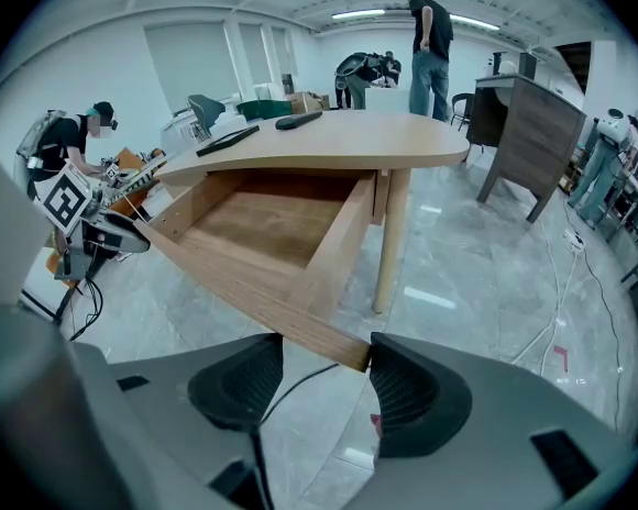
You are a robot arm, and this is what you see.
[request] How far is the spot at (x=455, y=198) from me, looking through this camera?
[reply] about 77.8 cm
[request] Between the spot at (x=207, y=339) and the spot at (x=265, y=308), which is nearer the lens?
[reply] the spot at (x=265, y=308)
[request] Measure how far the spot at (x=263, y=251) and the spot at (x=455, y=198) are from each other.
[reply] about 110.9 cm
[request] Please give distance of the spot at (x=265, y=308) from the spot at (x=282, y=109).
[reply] about 362.5 cm
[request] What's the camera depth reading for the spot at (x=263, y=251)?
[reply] about 18.3 cm
